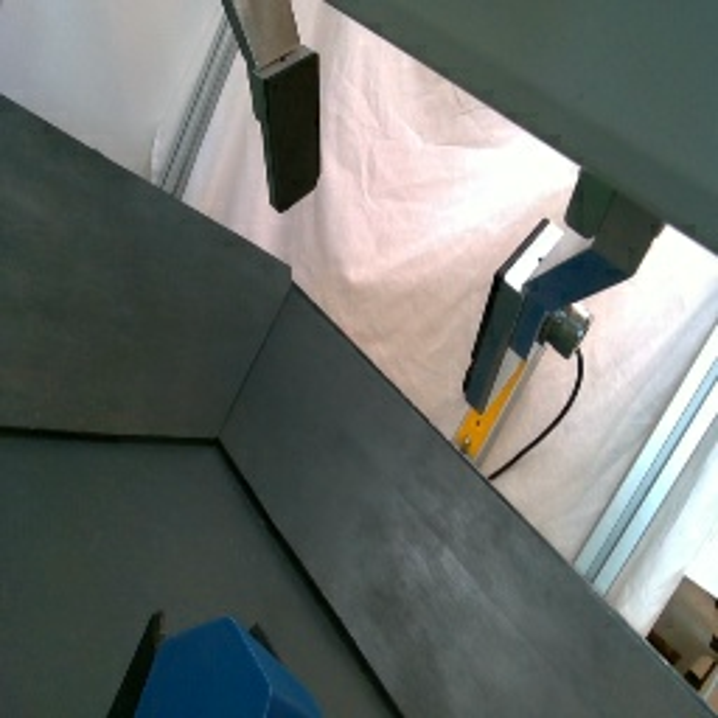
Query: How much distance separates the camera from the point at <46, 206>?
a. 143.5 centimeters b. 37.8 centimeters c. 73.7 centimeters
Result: b. 37.8 centimeters
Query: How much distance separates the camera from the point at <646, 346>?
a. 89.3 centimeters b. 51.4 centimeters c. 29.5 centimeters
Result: b. 51.4 centimeters
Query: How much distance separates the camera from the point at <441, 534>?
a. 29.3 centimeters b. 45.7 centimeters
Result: b. 45.7 centimeters
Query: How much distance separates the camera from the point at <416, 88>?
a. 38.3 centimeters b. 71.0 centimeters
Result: b. 71.0 centimeters
